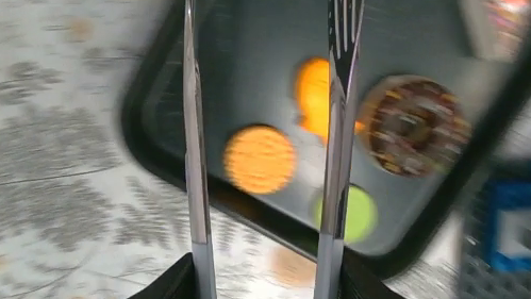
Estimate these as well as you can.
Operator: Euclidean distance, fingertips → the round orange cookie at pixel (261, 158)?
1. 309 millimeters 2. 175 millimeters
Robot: 2.
